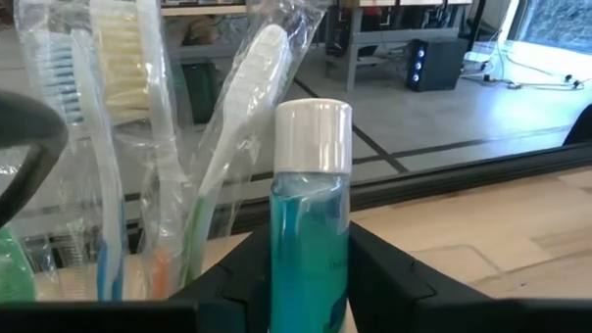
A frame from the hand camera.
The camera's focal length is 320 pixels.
(1) Along the gripper frame's vertical axis, how far is the white cap at [313, 138] from where the gripper points (cm)? Reply in plain English.
Solution: According to the wrist camera, the white cap at [313, 138] sits relative to the claw's center line at 3.7cm up.
